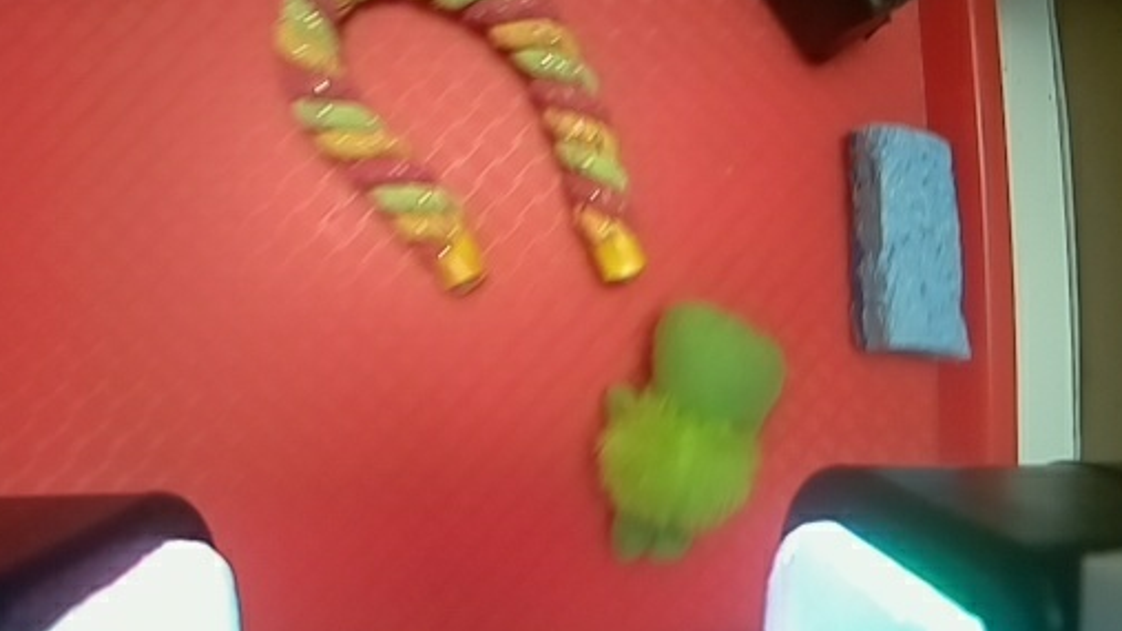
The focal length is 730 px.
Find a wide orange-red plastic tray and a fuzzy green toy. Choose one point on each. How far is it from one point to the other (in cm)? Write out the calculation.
Wide orange-red plastic tray: at (96, 275), depth ≈ 21.4 cm
Fuzzy green toy: at (680, 448), depth ≈ 19.2 cm
Difference in the image plane ≈ 17.3 cm
Depth difference = 21.4 - 19.2 = 2.2 cm
Total distance = √(difference in the image plane² + depth difference²) = √(17.3² + 2.2²) = 17.4 cm
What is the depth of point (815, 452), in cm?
22.8
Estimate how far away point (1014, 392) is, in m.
0.218
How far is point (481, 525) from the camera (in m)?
0.219
